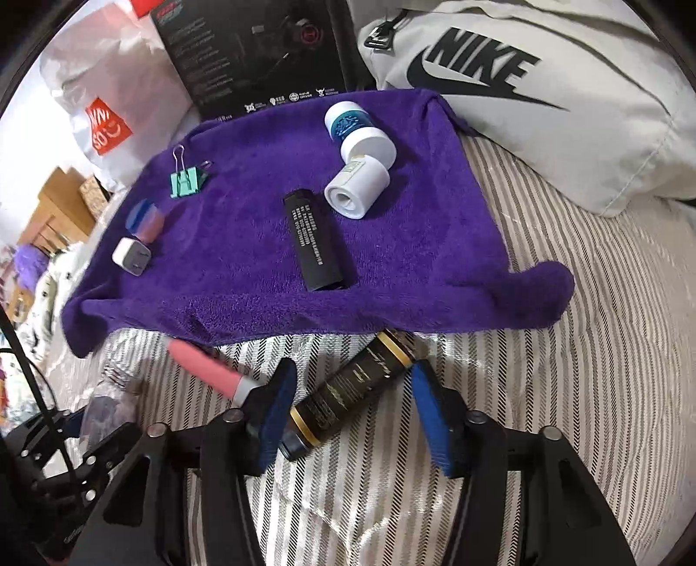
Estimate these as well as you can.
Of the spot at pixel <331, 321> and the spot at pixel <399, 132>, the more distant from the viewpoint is the spot at pixel <399, 132>.
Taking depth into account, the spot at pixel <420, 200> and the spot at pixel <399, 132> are 83 mm apart.
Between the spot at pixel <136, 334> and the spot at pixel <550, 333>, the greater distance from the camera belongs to the spot at pixel <136, 334>.
